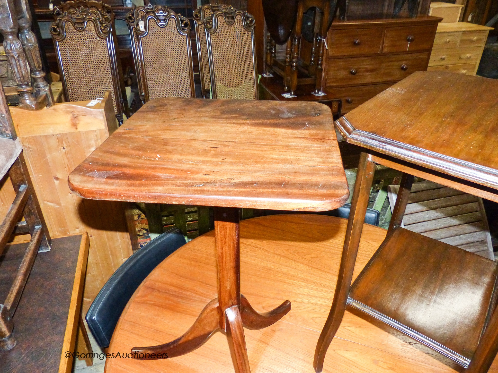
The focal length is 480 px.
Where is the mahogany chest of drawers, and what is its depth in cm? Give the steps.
Pixel: (375, 55)
Endpoints: (324, 80), (441, 19)
Size in pixels = sqrt((441 - 324)**2 + (80 - 19)**2) = 132 px
Actual size ~ 103.5 cm
Distance from the camera = focal length * actual size / size in pixels = 480 * 103.5 / 132 = 376.4 cm
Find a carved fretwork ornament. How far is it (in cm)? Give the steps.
Pixel: (157, 16)
Endpoints: (126, 17), (190, 22)
Size in pixels = sqrt((190 - 126)**2 + (22 - 17)**2) = 64 px
Actual size ~ 38.6 cm
Distance from the camera = focal length * actual size / size in pixels = 480 * 38.6 / 64 = 289.5 cm
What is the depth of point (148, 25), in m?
2.876
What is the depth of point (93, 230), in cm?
212.1
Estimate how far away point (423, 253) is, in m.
1.669
